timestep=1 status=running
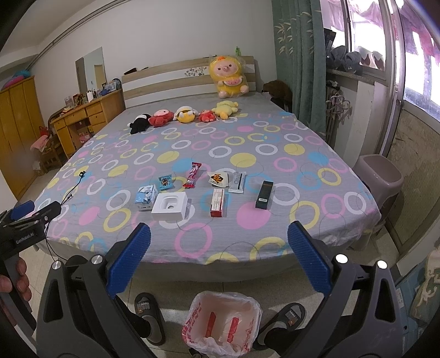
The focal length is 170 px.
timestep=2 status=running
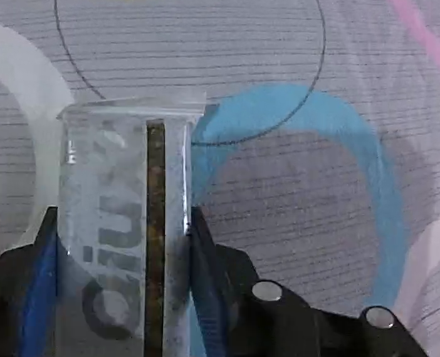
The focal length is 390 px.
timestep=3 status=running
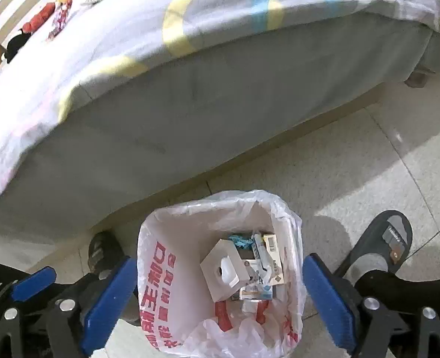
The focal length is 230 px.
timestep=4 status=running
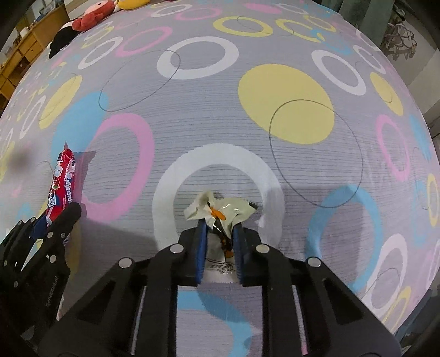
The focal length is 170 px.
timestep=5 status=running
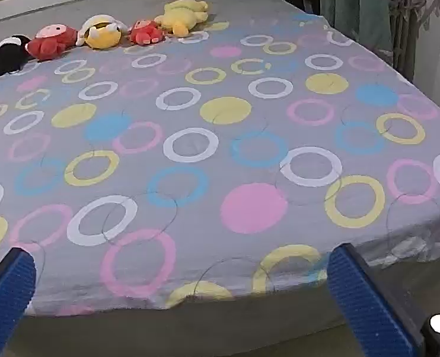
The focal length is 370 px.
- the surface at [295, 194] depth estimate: 55 centimeters.
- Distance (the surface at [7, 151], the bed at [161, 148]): 35 centimeters.
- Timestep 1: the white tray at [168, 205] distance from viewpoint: 51 centimeters.
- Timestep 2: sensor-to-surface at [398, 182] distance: 15 centimeters.
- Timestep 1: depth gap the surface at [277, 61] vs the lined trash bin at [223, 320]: 115 centimeters.
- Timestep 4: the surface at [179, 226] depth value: 12 centimeters.
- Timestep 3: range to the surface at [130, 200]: 37 centimeters.
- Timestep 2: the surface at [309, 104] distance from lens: 14 centimeters.
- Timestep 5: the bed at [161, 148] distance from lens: 67 centimeters.
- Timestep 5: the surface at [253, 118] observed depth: 73 centimeters.
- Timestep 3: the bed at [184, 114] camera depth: 24 centimeters.
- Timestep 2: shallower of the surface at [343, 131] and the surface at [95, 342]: The surface at [95, 342].
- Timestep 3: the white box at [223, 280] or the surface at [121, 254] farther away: The surface at [121, 254].
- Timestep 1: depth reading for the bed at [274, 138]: 86 centimeters.
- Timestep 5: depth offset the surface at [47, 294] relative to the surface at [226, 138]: -25 centimeters.
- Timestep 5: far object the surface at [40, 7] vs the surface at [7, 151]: The surface at [40, 7].
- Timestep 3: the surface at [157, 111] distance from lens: 22 centimeters.
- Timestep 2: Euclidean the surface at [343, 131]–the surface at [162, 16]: 8 centimeters.
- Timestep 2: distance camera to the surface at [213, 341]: 8 centimeters.
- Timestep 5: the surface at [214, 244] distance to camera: 49 centimeters.
